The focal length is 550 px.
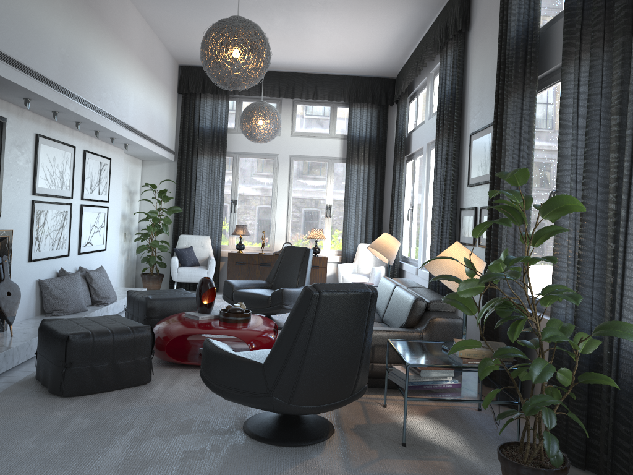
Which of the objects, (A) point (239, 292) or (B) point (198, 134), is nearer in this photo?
(A) point (239, 292)

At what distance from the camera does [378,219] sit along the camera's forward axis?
817cm

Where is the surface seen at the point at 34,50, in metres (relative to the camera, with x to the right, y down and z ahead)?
(-1.93, -1.13, 3.75)

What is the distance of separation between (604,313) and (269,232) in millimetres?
6060

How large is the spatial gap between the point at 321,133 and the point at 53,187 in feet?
13.8

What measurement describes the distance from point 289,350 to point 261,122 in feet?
14.4

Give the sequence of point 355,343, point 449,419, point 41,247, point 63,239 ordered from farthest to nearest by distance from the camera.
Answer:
point 63,239 → point 41,247 → point 449,419 → point 355,343

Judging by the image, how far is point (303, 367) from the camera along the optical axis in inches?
96.2

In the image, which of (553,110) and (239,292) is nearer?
(553,110)

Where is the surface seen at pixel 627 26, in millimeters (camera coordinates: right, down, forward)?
(1347, -816, 2371)

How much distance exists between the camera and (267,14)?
19.4 ft

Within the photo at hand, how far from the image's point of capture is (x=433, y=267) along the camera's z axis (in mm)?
3073

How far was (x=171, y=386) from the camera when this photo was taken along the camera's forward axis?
137 inches

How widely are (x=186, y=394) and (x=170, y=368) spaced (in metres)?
0.62

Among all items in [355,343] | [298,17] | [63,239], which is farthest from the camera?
[298,17]

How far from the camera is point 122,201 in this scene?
24.0 feet

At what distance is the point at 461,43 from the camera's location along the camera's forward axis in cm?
503

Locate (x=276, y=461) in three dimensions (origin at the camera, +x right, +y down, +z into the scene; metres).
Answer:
(-0.18, 1.11, 2.47)

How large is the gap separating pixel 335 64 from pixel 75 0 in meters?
3.95

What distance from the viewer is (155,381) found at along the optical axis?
3.56m

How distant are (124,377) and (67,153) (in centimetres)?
272

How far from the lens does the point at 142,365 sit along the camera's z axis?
346cm
